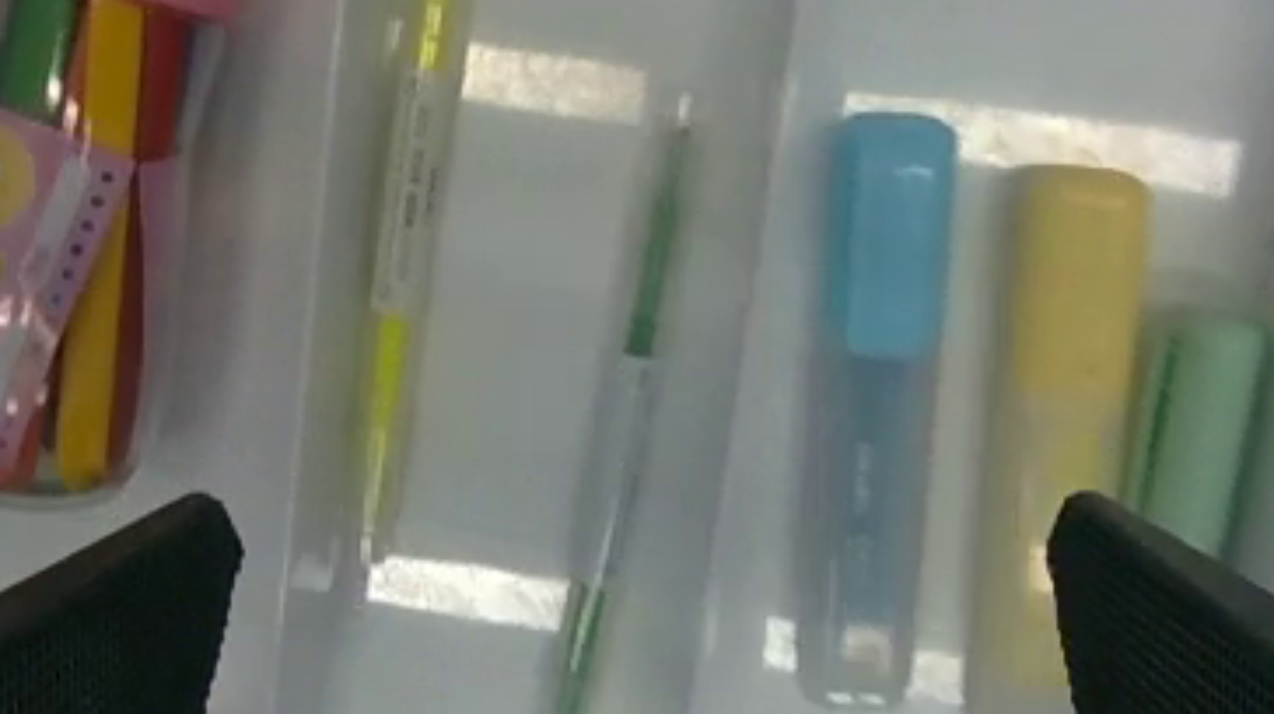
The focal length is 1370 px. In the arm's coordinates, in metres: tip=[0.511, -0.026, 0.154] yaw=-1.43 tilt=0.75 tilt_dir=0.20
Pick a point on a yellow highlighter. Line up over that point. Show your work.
Yellow highlighter: pixel (1079, 218)
Spot straight below the gripper: (685, 423)
Error right in the image ≈ 0.075 m
Error up in the image ≈ 0.042 m
Image right, in the arm's axes = (cos(yaw), sin(yaw)) = (cos(-1.43), sin(-1.43)) = (0.140, -0.990)
Image up, in the arm's axes = (-sin(yaw), cos(yaw)) = (0.990, 0.140)
Move = error right × image right + error up × image up = 0.075 × (0.140, -0.990) + 0.042 × (0.990, 0.140) = (0.052, -0.068) m
New position = tip + move = (0.511, -0.026) + (0.052, -0.068) = (0.563, -0.094) m
Distance to move = √(0.052² + (-0.068)²) = 0.086 m
Already lined up (within 0.02 m)? 0.086 ≥ 0.02, so no
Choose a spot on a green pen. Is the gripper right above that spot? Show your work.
Green pen: pixel (628, 400)
Spot straight below the gripper: (685, 423)
Error right in the image ≈ -0.011 m
Error up in the image ≈ 0.005 m
Image right, in the arm's axes = (cos(yaw), sin(yaw)) = (cos(-1.43), sin(-1.43)) = (0.140, -0.990)
Image up, in the arm's axes = (-sin(yaw), cos(yaw)) = (0.990, 0.140)
Move = error right × image right + error up × image up = -0.011 × (0.140, -0.990) + 0.005 × (0.990, 0.140) = (0.003, 0.012) m
New position = tip + move = (0.511, -0.026) + (0.003, 0.012) = (0.514, -0.014) m
Distance to move = √(0.003² + 0.012²) = 0.012 m
Lined up (within 0.02 m)? 0.012 < 0.02, so yes
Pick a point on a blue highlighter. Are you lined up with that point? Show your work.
Blue highlighter: pixel (883, 271)
Spot straight below the gripper: (685, 423)
Error right in the image ≈ 0.038 m
Error up in the image ≈ 0.032 m
Image right, in the arm's axes = (cos(yaw), sin(yaw)) = (cos(-1.43), sin(-1.43)) = (0.140, -0.990)
Image up, in the arm's axes = (-sin(yaw), cos(yaw)) = (0.990, 0.140)
Move = error right × image right + error up × image up = 0.038 × (0.140, -0.990) + 0.032 × (0.990, 0.140) = (0.037, -0.033) m
New position = tip + move = (0.511, -0.026) + (0.037, -0.033) = (0.548, -0.059) m
Distance to move = √(0.037² + (-0.033)²) = 0.050 m
Lined up (within 0.02 m)? 0.050 ≥ 0.02, so no
